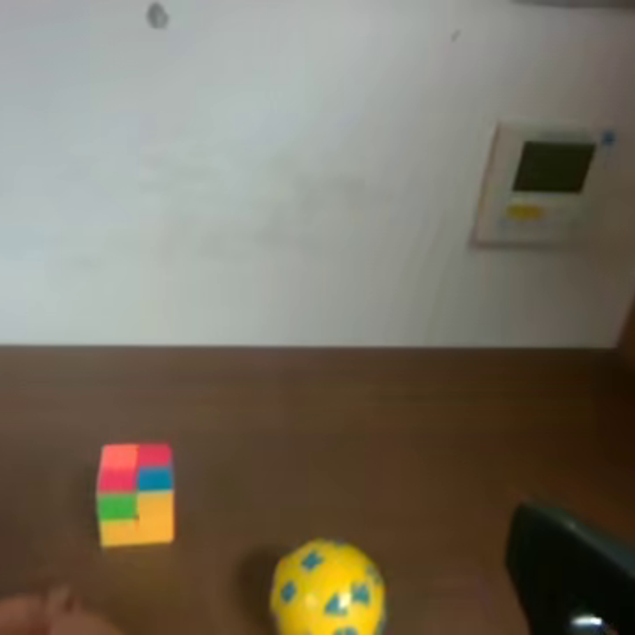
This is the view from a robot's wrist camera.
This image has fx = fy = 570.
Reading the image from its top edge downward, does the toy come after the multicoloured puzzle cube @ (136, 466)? yes
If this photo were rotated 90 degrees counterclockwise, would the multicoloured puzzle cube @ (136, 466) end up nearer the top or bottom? bottom
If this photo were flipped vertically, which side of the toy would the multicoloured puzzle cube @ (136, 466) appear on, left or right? left
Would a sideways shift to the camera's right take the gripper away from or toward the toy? toward
